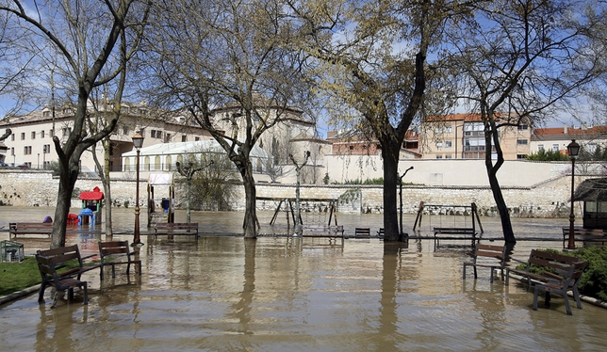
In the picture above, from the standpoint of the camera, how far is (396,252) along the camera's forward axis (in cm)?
1712

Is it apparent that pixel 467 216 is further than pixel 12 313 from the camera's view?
Yes

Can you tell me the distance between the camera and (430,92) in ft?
59.6

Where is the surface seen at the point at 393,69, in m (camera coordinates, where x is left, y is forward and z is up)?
(-3.01, 18.03, 3.58)

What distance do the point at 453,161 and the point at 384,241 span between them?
33.9m

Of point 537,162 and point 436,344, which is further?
point 537,162

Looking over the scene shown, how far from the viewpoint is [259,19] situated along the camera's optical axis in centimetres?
1906

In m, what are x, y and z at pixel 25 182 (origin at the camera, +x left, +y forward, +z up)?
(27.00, 52.44, -0.60)

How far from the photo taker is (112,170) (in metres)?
63.8

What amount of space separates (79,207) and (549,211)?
41073 mm

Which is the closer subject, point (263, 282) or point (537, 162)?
point (263, 282)

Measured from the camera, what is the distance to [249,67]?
767 inches

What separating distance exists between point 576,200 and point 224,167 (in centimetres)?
3132

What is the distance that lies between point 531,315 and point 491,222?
30260mm

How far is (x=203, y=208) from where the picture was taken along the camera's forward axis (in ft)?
158

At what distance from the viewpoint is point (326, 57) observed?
704 inches

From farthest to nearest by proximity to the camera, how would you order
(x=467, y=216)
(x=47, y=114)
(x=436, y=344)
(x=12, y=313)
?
(x=47, y=114)
(x=467, y=216)
(x=12, y=313)
(x=436, y=344)

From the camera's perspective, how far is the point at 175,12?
1262cm

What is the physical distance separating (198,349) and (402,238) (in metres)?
15.0

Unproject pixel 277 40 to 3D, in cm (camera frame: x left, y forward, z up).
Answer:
(90, 1866, 468)

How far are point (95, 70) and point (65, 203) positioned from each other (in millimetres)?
3226

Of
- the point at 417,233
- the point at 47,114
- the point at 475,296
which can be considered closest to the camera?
the point at 475,296

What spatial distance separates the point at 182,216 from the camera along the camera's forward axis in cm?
4009
